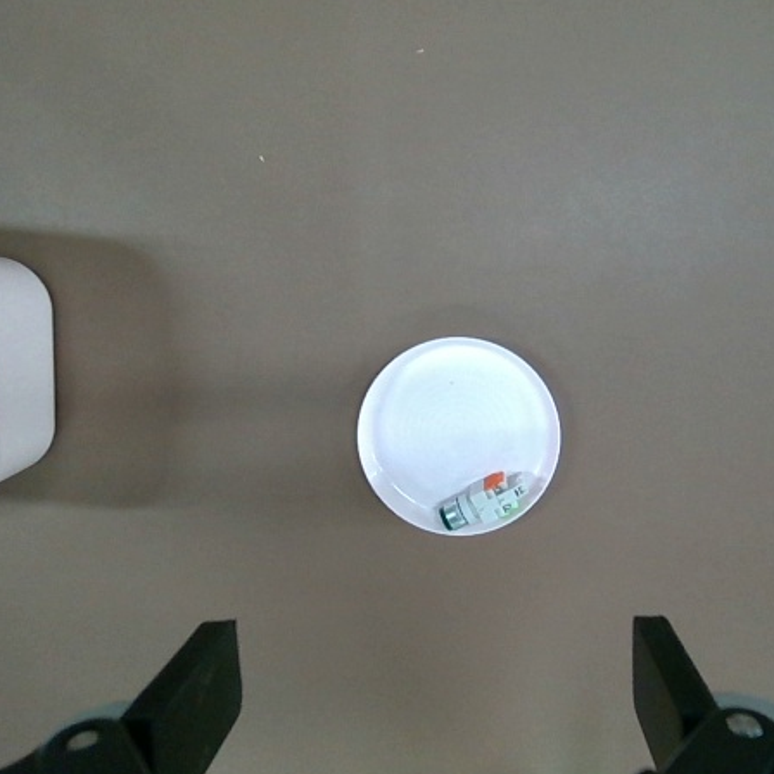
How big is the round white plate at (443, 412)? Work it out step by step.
Real size ≈ 18.6 cm
Edges: (388, 507), (530, 365)
Apparent size = √((530 − 388)² + (507 − 365)²) = 201 px
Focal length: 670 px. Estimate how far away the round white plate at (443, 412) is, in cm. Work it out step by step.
Distance = focal length × real size ÷ apparent size = 670 × 18.6 ÷ 201 = 62.0 cm
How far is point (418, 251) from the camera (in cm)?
60.1
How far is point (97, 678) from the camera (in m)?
0.677
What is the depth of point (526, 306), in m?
0.608
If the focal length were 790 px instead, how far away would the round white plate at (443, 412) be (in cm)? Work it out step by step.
Distance = focal length × real size ÷ apparent size = 790 × 18.6 ÷ 201 = 73.1 cm
